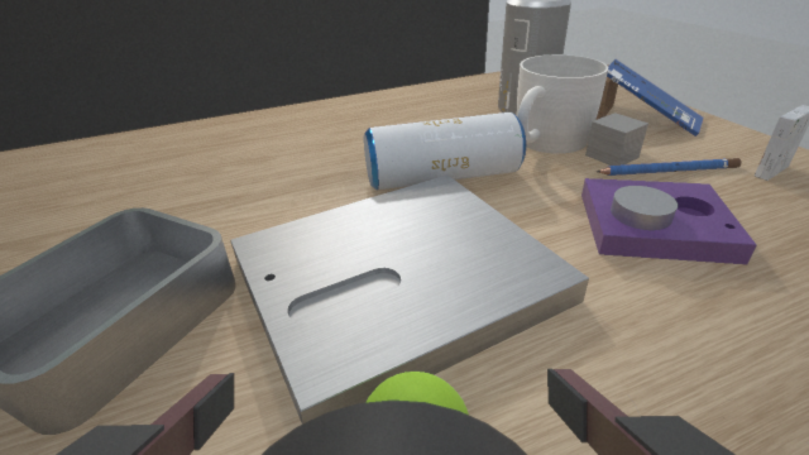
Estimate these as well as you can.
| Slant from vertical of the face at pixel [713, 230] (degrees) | 90 |
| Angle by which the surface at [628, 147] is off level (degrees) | 89 |
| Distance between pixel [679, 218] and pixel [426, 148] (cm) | 19 |
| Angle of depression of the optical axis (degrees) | 34 |
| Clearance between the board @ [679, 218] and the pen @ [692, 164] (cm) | 3 |
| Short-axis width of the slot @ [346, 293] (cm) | 2 |
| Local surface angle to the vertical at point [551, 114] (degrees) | 3 |
